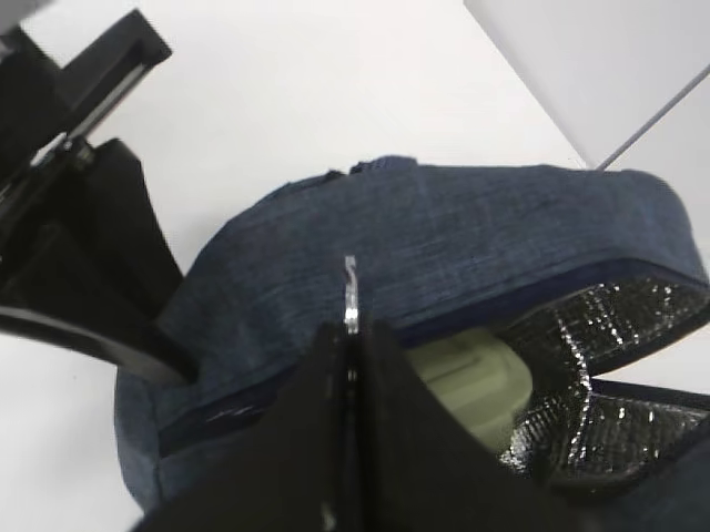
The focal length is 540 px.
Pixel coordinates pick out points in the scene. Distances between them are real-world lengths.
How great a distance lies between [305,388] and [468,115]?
19.17 inches

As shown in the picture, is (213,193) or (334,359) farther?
(213,193)

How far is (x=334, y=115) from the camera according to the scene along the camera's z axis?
0.479 m

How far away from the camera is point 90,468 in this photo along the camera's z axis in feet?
0.932

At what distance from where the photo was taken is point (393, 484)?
64 millimetres

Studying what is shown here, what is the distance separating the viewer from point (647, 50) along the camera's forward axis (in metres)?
0.466

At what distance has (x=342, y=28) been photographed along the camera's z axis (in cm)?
55.0

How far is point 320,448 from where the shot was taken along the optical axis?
2.85 inches

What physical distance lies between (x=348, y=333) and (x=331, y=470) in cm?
4.4

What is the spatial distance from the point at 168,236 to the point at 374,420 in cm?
31.8

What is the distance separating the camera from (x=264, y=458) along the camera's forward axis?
0.230ft

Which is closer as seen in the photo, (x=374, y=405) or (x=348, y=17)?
(x=374, y=405)

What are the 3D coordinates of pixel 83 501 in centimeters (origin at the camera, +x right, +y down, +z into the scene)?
(-13.8, 12.9, 27.6)

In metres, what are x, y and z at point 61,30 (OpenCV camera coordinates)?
(-0.233, -0.170, 0.432)

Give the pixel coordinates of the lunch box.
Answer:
(472, 381)

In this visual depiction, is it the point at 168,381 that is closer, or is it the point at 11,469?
the point at 168,381

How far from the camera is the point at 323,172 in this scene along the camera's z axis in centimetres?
44.0

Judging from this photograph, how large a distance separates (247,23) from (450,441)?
506mm
